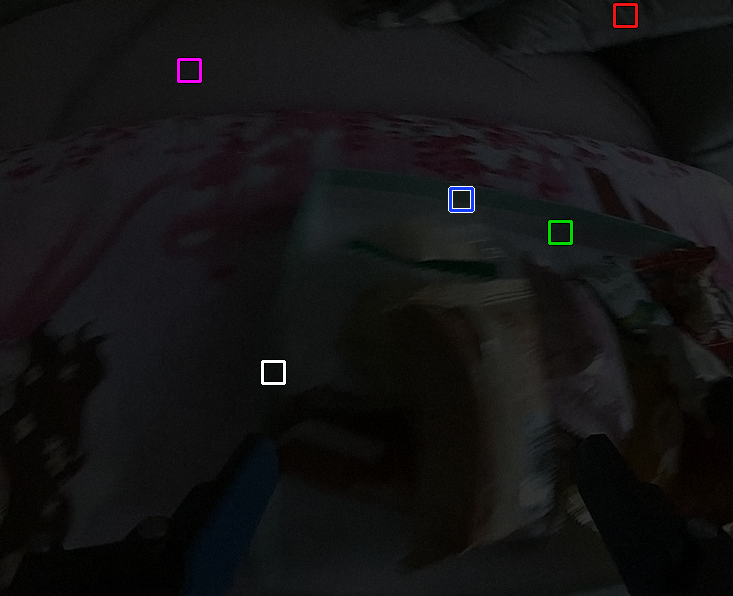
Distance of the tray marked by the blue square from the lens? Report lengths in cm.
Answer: 27.2cm.
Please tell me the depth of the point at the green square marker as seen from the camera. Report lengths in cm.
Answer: 28.0cm.
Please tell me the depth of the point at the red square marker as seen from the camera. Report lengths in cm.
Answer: 38.9cm.
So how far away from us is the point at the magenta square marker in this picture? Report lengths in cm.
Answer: 38.1cm.
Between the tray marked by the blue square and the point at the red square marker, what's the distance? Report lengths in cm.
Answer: 40.7cm.
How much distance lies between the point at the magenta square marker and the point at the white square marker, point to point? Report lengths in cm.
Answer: 35.1cm.
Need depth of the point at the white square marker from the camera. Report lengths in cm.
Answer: 21.3cm.
